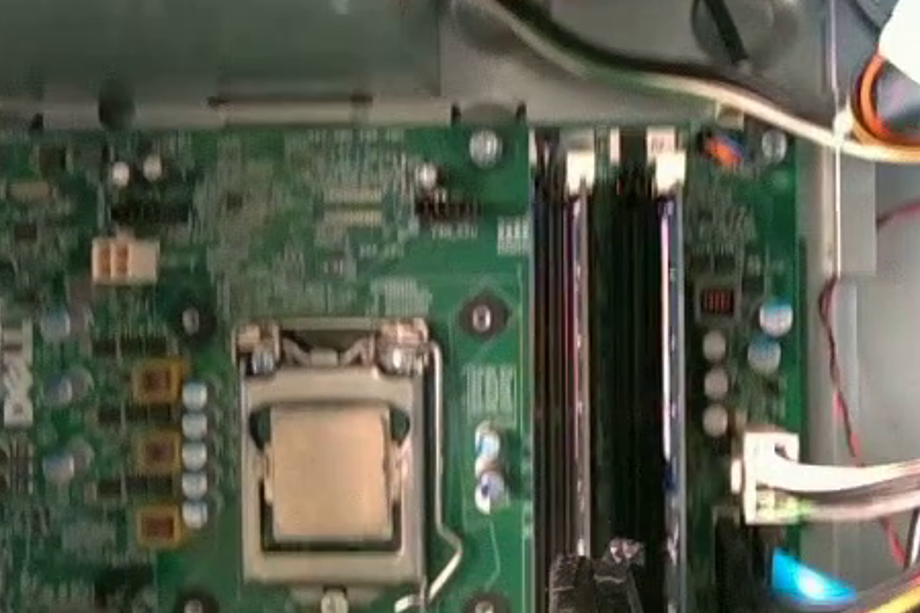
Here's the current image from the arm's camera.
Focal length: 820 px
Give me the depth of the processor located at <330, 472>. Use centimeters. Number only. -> 20.2
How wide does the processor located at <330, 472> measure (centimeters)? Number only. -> 3.1
